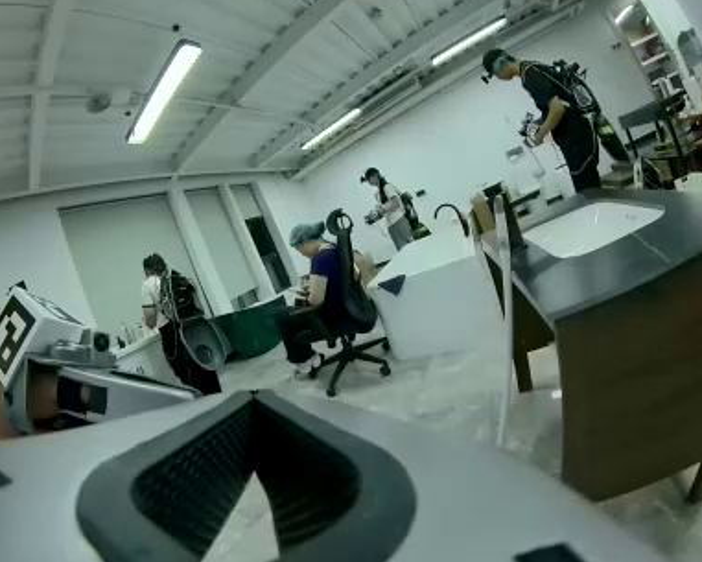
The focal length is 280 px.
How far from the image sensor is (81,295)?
76.69 inches

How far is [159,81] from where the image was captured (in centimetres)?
137.0

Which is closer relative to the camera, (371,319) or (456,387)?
(456,387)

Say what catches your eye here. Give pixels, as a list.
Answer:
- cabinet (647, 325)

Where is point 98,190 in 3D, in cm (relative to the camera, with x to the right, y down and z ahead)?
(-286.4, -103.9, 224.1)

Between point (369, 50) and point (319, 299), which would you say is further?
point (369, 50)

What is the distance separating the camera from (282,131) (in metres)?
3.950

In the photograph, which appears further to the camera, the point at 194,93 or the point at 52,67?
the point at 194,93

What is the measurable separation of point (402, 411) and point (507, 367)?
0.910m

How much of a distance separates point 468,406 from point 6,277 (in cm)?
367.6

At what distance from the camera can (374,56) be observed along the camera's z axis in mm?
3092

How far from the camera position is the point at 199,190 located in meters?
3.725

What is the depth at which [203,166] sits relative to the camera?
11.331 feet

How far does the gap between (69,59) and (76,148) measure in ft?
3.770

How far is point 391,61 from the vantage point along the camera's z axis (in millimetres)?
3160

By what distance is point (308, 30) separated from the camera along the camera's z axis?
186.8 centimetres

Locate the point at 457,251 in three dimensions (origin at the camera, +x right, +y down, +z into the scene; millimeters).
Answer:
(695, -180, 1854)

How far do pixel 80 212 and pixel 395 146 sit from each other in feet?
16.261
